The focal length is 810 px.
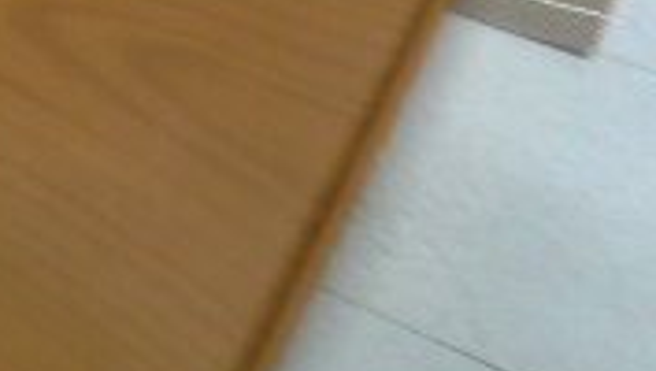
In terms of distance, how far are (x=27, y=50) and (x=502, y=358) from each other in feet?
0.48

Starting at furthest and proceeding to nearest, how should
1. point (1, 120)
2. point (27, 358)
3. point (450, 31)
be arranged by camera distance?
point (450, 31) → point (1, 120) → point (27, 358)

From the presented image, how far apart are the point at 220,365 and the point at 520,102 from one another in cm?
10.4

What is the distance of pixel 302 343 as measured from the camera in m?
0.19

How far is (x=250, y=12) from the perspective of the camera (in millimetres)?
224

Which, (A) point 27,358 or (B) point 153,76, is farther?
(B) point 153,76

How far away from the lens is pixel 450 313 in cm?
19.2

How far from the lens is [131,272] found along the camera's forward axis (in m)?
0.19

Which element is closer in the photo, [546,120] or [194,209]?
[194,209]

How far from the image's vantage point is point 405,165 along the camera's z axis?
0.21 m

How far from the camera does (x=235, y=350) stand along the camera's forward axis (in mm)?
180

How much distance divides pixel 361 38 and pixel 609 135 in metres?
0.07

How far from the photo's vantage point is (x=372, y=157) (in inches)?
7.66

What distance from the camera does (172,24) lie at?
0.22 meters

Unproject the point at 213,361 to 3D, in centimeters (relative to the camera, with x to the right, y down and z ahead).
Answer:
(-2.6, 3.9, 17.9)

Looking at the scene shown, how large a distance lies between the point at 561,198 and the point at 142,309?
0.343ft

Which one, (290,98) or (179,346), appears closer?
(179,346)

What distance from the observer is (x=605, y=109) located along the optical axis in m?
0.22

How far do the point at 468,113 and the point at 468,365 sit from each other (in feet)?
0.22

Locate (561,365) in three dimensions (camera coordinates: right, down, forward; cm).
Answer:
(5.0, 3.9, 18.8)

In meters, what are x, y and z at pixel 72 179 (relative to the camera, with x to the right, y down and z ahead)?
(-0.065, -0.001, 0.199)

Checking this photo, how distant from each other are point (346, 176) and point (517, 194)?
42 millimetres

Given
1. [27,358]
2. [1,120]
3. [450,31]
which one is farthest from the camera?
[450,31]
